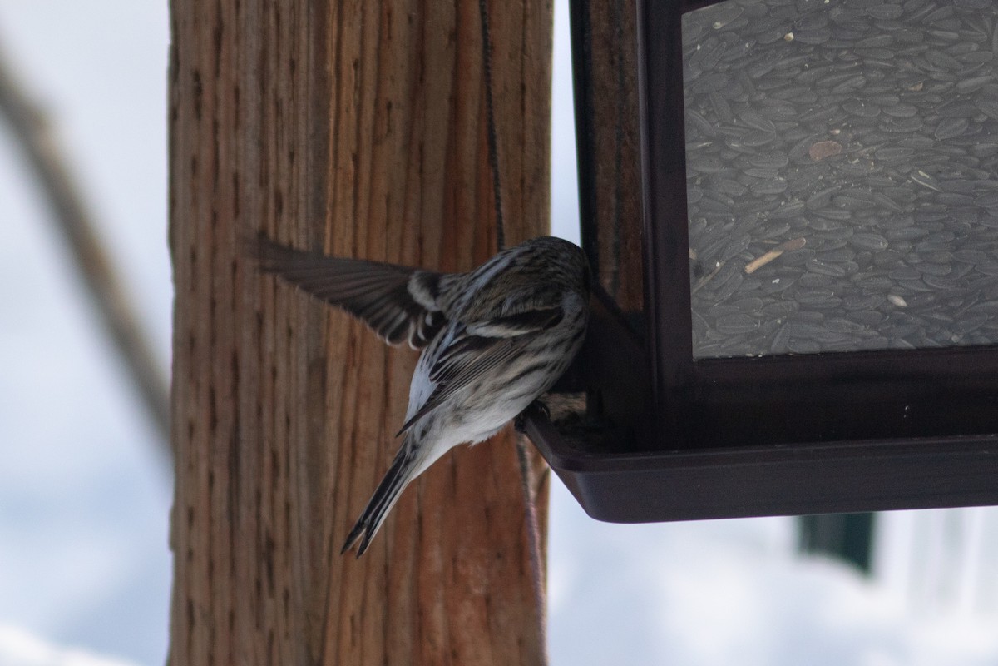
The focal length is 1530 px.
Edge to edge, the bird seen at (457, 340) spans 5.7 centimetres.
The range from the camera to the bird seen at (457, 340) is 44.5 centimetres.
